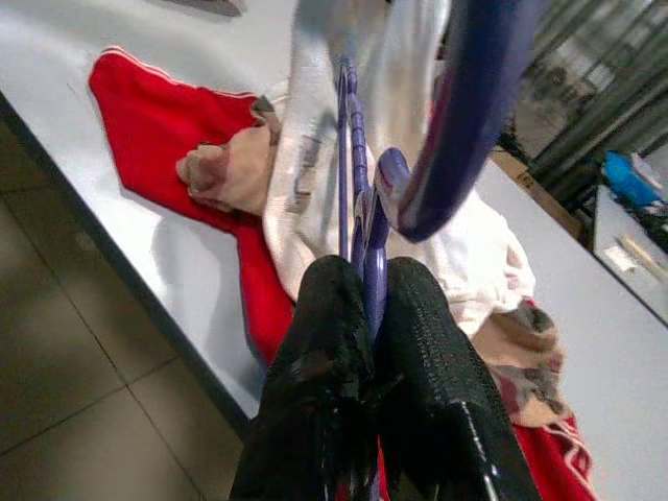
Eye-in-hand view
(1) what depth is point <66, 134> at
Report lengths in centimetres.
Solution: 25.3
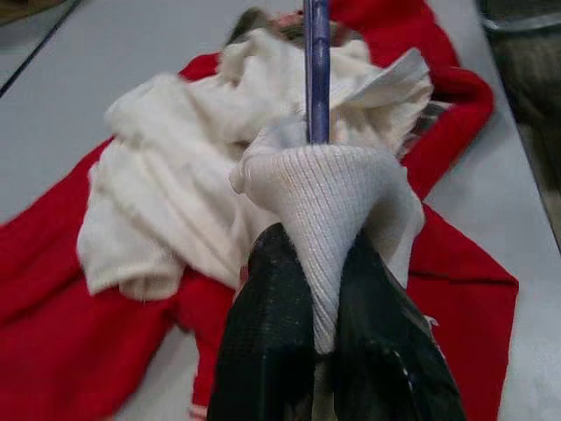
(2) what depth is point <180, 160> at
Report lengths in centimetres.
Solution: 25.8
